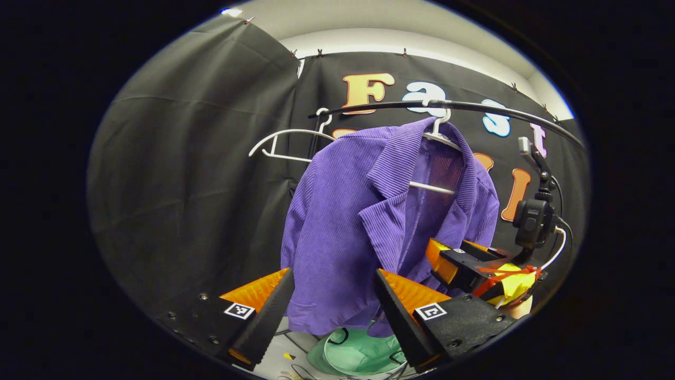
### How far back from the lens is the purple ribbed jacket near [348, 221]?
It's 26.1 cm away.

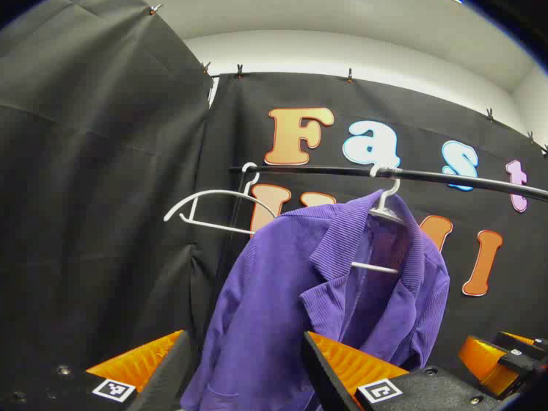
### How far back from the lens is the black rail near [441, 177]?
It's 30.9 cm away.

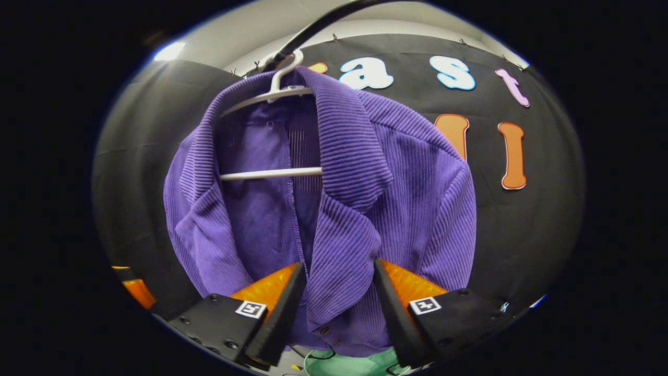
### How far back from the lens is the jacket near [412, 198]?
It's 15.0 cm away.

